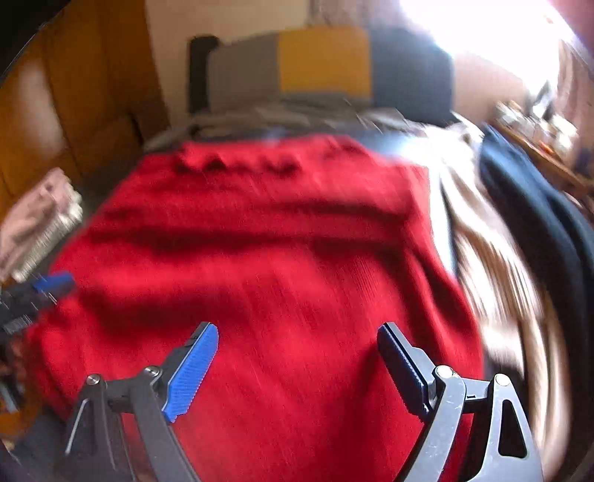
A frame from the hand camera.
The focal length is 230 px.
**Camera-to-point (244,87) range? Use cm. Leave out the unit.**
80

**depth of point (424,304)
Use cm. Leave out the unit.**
13

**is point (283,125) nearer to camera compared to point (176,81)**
Yes.

